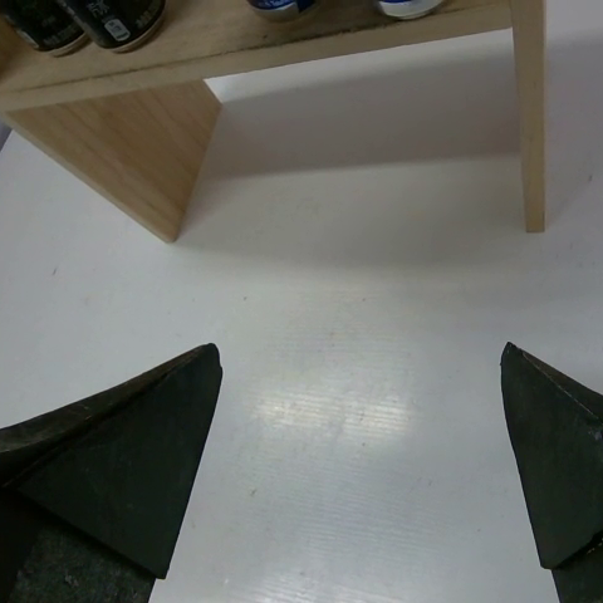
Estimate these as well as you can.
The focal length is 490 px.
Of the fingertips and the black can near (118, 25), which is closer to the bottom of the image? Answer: The fingertips are nearer the bottom of the image than the black can near (118, 25).
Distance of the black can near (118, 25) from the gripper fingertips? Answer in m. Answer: Something like 0.284 meters.
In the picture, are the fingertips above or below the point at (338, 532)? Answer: The fingertips appear above the point at (338, 532) in the picture.
